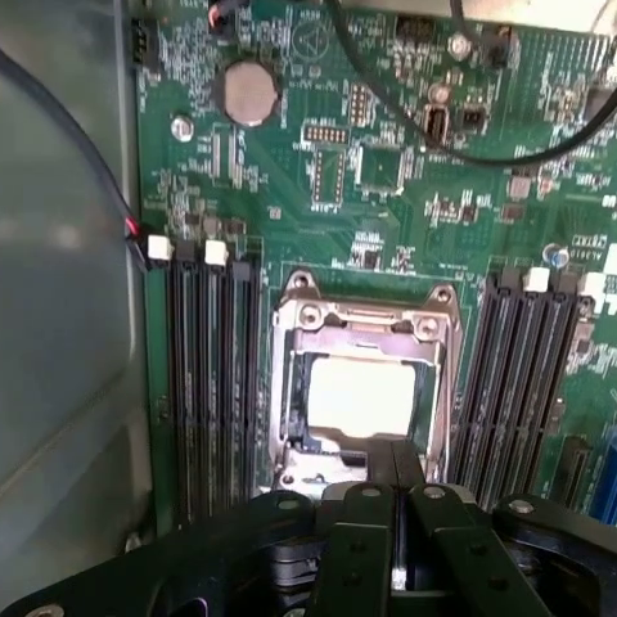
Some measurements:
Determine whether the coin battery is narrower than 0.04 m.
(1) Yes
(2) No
(1)
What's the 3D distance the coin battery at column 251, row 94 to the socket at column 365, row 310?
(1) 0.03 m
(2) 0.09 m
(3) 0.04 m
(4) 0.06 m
(2)
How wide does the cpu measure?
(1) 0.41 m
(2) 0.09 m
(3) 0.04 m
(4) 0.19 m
(3)
